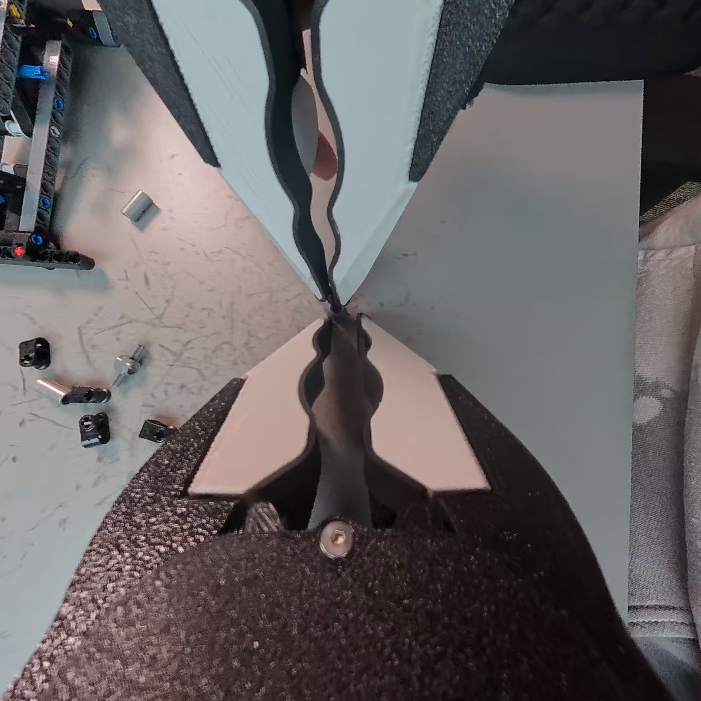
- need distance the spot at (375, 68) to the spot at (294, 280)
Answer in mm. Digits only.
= 104
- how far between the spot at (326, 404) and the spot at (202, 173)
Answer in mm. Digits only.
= 153
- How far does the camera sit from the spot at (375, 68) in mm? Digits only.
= 65
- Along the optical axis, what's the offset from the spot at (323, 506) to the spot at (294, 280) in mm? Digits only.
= 22
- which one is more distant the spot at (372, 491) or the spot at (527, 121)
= spot at (527, 121)
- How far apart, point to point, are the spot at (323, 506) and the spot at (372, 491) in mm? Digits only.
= 69
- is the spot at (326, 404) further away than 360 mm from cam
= No
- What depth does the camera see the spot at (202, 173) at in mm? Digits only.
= 172
